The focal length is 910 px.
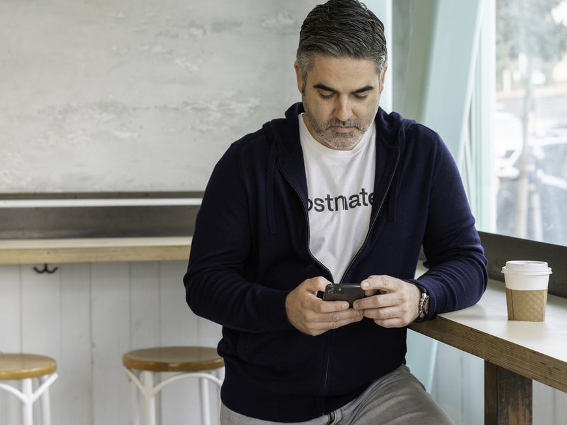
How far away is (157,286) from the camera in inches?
132

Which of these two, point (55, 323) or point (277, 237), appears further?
point (55, 323)

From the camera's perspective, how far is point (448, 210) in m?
1.96

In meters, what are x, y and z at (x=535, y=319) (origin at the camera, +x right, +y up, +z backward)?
(0.47, -0.20, -1.68)

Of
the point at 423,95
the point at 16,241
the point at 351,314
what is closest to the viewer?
the point at 351,314

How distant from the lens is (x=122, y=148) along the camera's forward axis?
3.40 m

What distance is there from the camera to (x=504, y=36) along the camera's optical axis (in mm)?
3114

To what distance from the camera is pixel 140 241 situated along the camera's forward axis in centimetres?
310

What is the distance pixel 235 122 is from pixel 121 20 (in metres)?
0.57

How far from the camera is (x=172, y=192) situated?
342 centimetres

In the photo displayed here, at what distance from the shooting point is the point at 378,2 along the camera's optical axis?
302 centimetres

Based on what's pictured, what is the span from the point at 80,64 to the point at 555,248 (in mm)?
1994

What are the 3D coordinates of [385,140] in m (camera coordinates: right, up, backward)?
(0.22, 0.16, -1.99)

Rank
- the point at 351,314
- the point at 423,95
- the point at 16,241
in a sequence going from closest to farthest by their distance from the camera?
the point at 351,314 < the point at 423,95 < the point at 16,241

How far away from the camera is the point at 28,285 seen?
3.31 m

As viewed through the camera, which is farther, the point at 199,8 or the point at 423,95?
the point at 199,8

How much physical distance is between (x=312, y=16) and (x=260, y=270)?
0.55 m

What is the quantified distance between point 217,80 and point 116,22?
16.8 inches

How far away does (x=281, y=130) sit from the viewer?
2.00m

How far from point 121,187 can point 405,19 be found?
1267mm

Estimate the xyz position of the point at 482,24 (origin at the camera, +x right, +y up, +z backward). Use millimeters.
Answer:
(690, 652, -3131)

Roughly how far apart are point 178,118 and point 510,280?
6.55 ft

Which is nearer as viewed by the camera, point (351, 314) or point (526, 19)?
point (351, 314)
